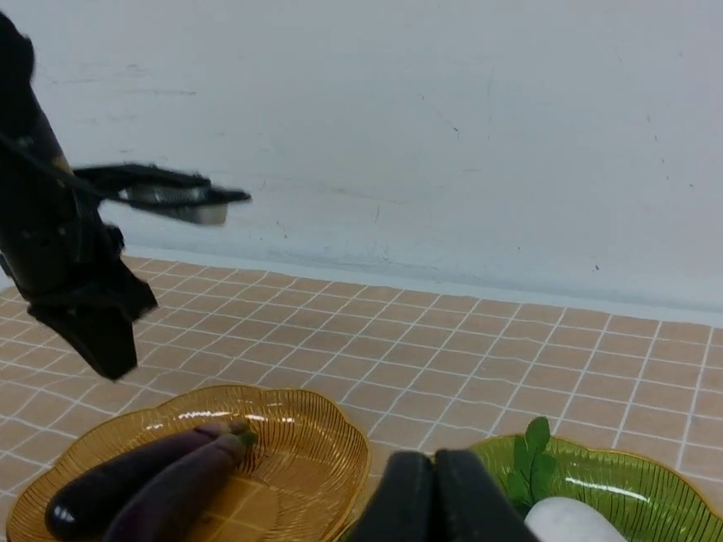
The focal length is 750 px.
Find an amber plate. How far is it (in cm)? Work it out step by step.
Position in the image: (267, 528)
Edges: (23, 491), (359, 491)
Size in pixels = 359 − 23 = 336 px
True size ≈ 24.5 cm
Depth = focal length × true size / size in pixels = 750 × 24.5 / 336 = 54.7 cm
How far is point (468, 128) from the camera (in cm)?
77.8
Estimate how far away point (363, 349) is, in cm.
74.6
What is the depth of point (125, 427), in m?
0.62
